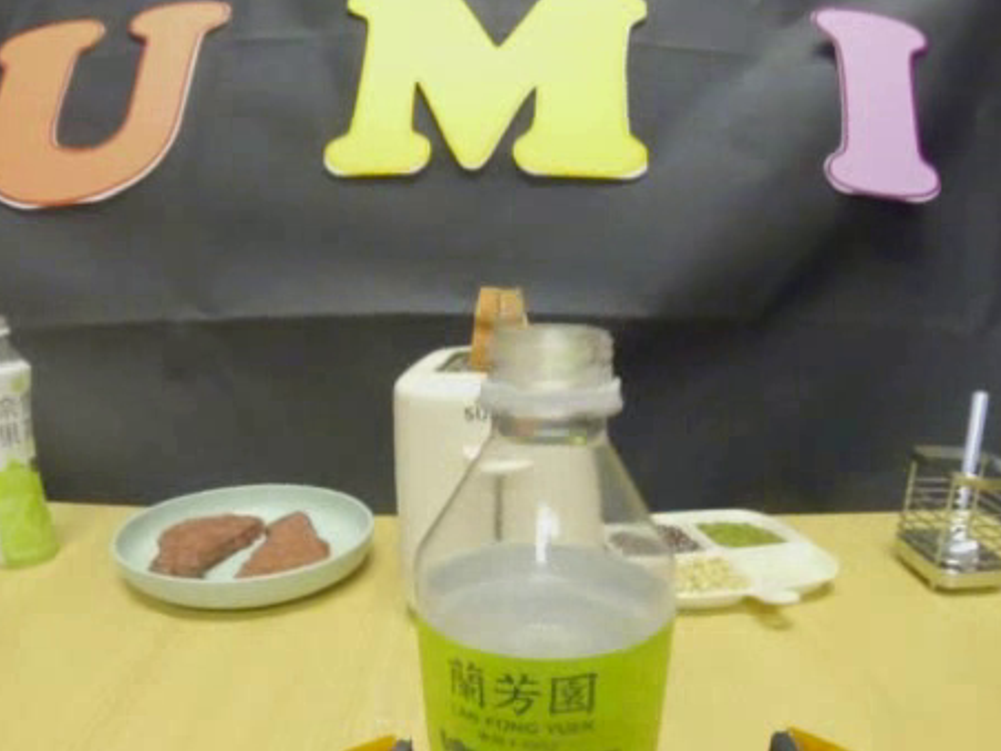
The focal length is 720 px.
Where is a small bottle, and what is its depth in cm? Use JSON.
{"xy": [543, 579], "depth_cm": 14.6}
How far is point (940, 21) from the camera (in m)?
0.678
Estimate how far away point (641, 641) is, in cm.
15.1
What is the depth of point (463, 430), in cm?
38.7
